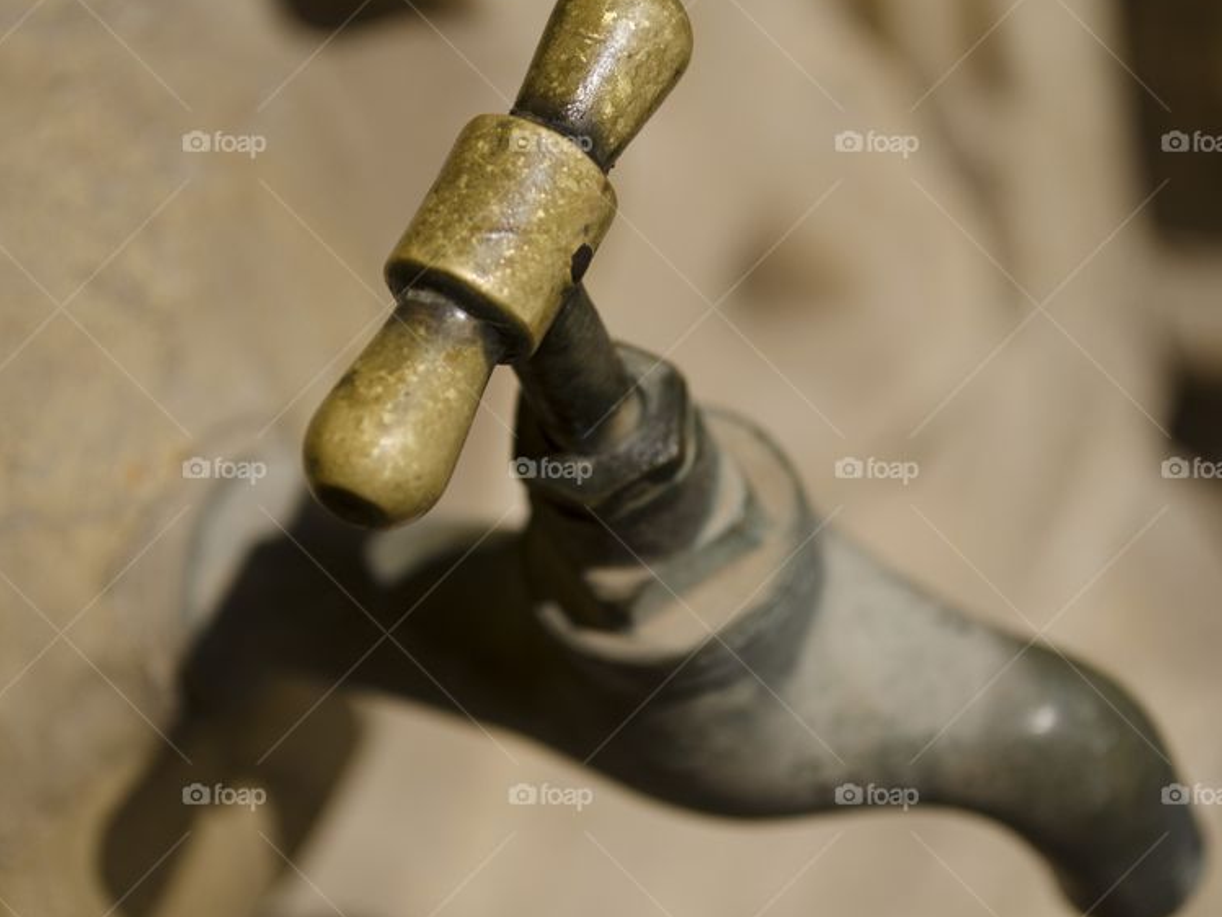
Of the weathered metal fitting near x=506, y=227 and the hexagonal nut near x=625, y=457, nearest the camera position is the weathered metal fitting.
The breadth of the hexagonal nut near x=625, y=457 is about 20 millimetres.
The width of the weathered metal fitting near x=506, y=227 is 16 millimetres.
